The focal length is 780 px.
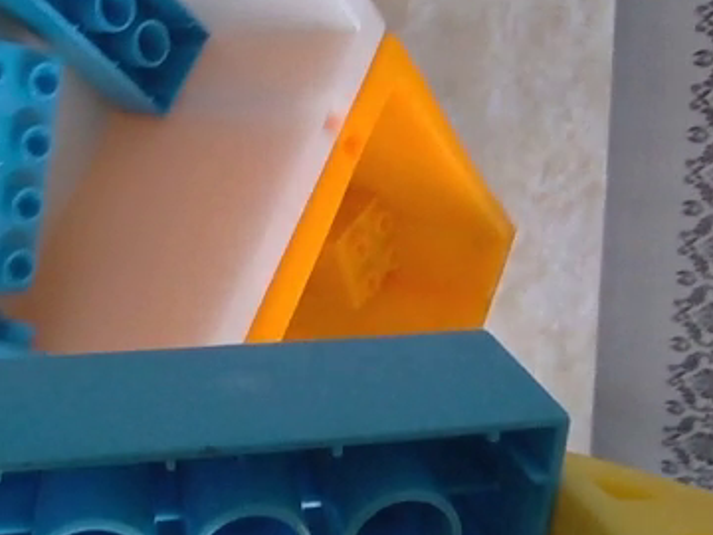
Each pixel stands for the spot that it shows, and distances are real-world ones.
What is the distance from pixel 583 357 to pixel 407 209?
0.396 m

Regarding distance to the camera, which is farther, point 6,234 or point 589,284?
point 589,284

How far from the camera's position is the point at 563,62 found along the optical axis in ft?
1.706

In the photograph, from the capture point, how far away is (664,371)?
72.0 cm

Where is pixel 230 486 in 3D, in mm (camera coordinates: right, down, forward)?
(-12, 21, 77)

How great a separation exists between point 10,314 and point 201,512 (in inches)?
5.85

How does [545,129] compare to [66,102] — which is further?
[545,129]

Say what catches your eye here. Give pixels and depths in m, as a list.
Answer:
- white container (191, 213): 0.200 m
- light blue lego (240, 478): 0.078 m

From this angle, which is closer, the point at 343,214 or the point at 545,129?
the point at 343,214

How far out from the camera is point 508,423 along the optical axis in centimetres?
8.1

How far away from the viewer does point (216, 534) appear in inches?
3.27

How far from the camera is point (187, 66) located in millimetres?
223

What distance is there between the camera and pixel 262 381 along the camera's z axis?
8.4cm

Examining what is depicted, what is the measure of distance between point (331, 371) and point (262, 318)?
10.6 cm

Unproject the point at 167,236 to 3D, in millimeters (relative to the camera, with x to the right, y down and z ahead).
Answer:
(-49, -8, 199)

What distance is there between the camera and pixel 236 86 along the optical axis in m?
0.214

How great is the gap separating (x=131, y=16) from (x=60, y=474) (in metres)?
0.160

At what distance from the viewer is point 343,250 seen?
0.925 feet
